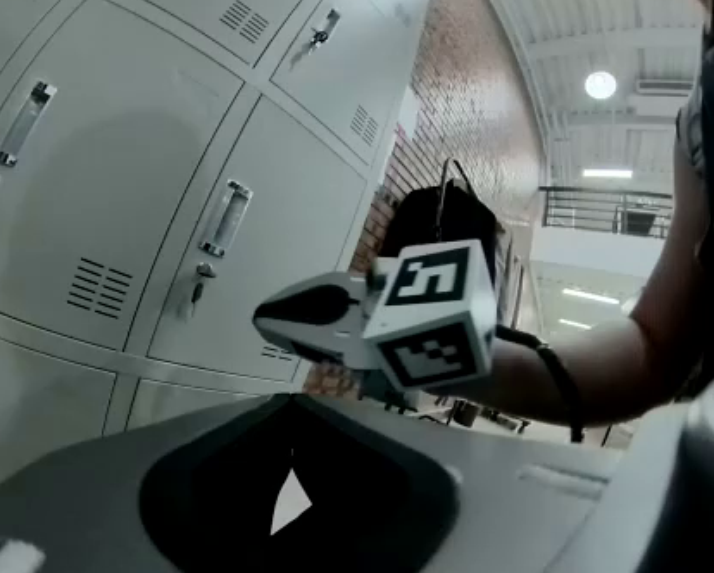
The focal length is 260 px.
How far is the point at (x=125, y=62) from where the picture was taken? Report lengths in inches.
=> 6.7
How far is the point at (x=449, y=361) from where the picture was taken? Report lengths in inches.
=> 6.2
How far is the brick wall at pixel (x=449, y=61) from where the picture was taken? Report lengths in inches.
=> 66.9
